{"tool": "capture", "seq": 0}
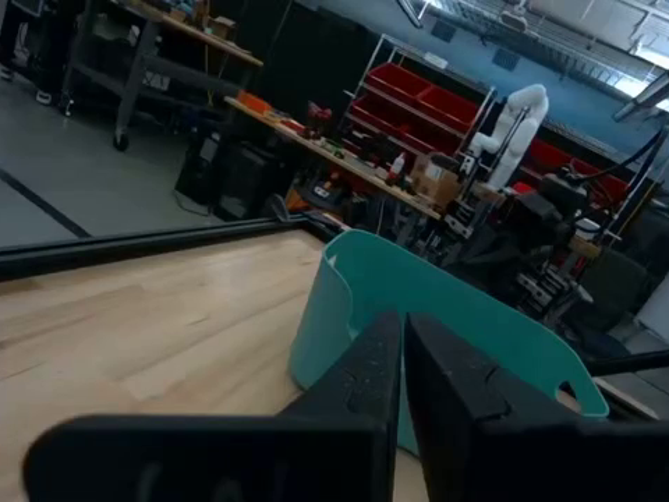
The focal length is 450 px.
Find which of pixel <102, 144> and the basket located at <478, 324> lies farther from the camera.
pixel <102, 144>
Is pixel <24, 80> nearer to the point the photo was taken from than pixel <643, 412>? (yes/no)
no
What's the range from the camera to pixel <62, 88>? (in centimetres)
383cm
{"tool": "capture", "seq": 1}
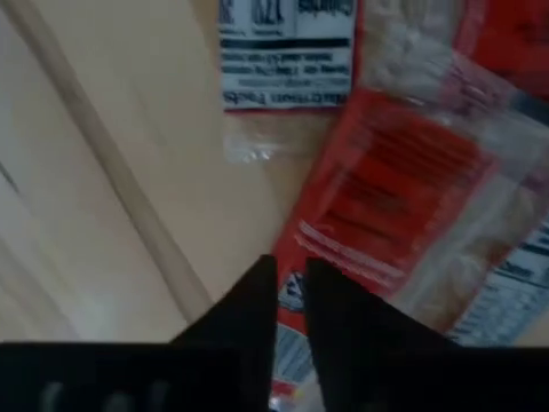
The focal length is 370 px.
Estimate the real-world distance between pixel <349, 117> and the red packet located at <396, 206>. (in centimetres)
3cm
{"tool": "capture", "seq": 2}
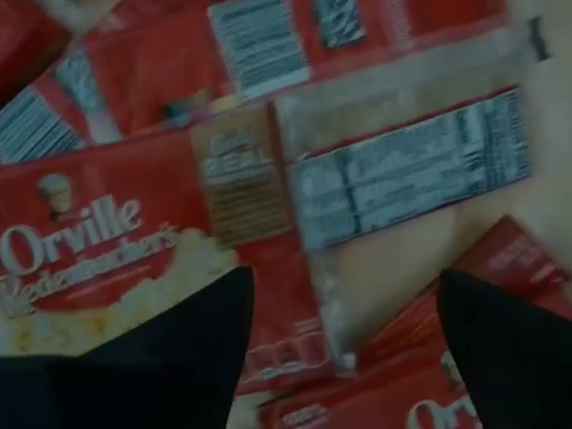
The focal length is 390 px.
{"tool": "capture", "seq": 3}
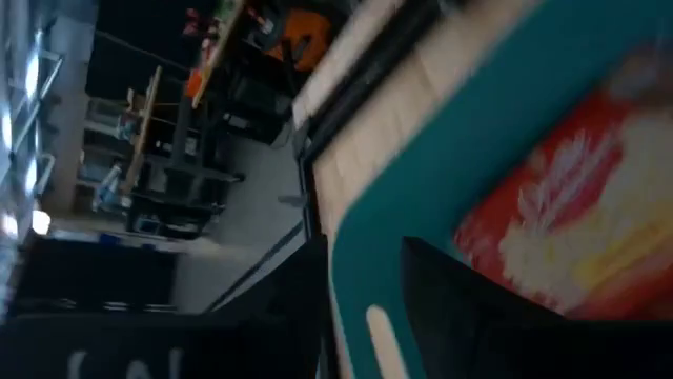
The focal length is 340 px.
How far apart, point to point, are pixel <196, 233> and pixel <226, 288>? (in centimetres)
138cm
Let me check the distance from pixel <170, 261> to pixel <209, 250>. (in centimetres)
120cm
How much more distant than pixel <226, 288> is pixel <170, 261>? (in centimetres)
154cm
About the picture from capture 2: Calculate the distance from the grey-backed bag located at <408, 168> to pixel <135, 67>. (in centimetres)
11cm
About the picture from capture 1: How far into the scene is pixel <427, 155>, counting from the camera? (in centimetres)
10cm
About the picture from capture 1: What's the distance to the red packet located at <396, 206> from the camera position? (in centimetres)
11cm
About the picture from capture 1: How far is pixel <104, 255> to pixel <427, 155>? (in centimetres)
11cm
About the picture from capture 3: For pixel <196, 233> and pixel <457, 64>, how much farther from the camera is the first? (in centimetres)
406cm
